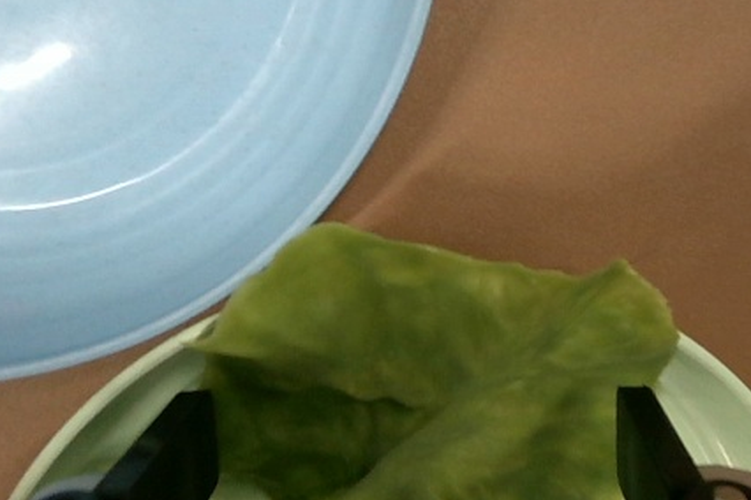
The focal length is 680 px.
the mint green plate at pixel 727,428 L/R: right
the green lettuce depth estimate (centimetres): 14.9
the mint green plate at pixel 727,428 camera range (centimetres): 15.7
